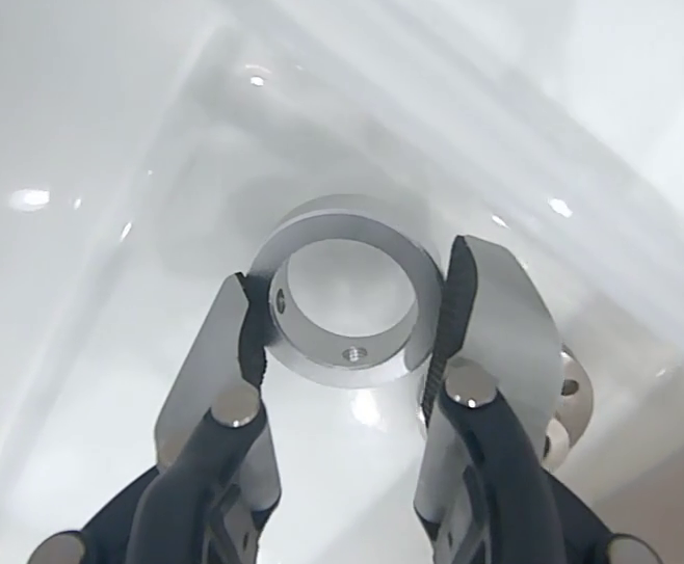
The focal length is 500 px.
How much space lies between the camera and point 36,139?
142mm

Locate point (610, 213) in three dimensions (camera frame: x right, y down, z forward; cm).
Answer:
(8.0, -1.9, 14.3)

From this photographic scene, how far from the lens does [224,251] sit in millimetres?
157

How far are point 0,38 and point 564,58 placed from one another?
0.490 feet

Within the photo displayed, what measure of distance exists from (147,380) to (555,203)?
15.1 cm

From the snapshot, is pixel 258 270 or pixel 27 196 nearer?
pixel 258 270

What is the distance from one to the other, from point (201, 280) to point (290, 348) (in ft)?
0.173

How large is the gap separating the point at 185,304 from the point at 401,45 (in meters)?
0.105

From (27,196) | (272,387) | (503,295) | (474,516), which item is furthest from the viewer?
(272,387)

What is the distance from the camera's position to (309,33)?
0.124 meters

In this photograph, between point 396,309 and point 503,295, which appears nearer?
point 503,295

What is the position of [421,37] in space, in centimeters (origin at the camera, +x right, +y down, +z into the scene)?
(2.0, -6.2, 12.3)

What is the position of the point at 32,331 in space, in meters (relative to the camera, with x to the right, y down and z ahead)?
(-0.106, 0.018, 0.176)

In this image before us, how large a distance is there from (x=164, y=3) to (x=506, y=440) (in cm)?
12.7

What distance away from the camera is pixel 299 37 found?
0.125 metres

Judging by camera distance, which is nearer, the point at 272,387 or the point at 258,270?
the point at 258,270

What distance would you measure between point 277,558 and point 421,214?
0.177 metres

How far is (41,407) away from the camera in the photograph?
0.637 ft

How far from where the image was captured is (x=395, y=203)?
0.146 metres

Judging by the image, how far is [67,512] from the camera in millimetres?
223

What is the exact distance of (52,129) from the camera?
14.0 centimetres

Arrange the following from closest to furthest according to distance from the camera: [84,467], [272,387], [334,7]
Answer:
[334,7], [272,387], [84,467]

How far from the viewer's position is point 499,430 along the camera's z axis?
0.078 m
